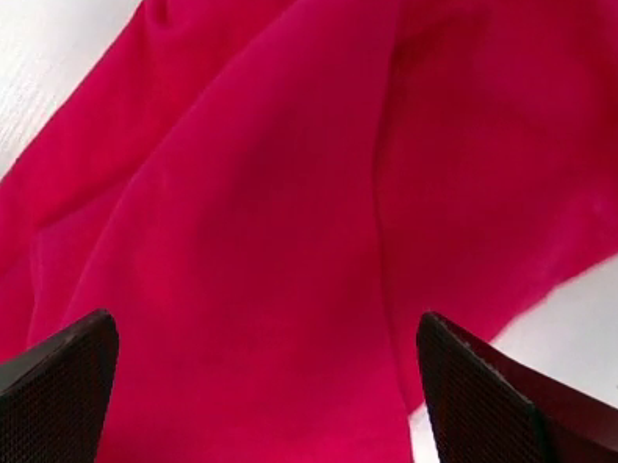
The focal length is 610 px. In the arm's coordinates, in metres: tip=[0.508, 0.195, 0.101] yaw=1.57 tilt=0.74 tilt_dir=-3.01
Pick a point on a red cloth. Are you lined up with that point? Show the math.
Red cloth: at (395, 99)
Spot straight below the gripper: (287, 281)
Offset right in the image ≈ 0.034 m
Offset up in the image ≈ 0.060 m
Image right, in the arm's axes = (cos(yaw), sin(yaw)) = (cos(1.57), sin(1.57)) = (0.001, 1.000)
Image up, in the arm's axes = (-sin(yaw), cos(yaw)) = (-1.000, 0.001)
Move = offset right × image right + offset up × image up = 0.034 × (0.001, 1.000) + 0.060 × (-1.000, 0.001) = (-0.060, 0.034) m
Target = tip + move = (0.508, 0.195) + (-0.060, 0.034) = (0.448, 0.229) m
Length of the move = √((-0.060)² + 0.034²) = 0.069 m
Lined up (within 0.02 m)? 0.069 ≥ 0.02, so no
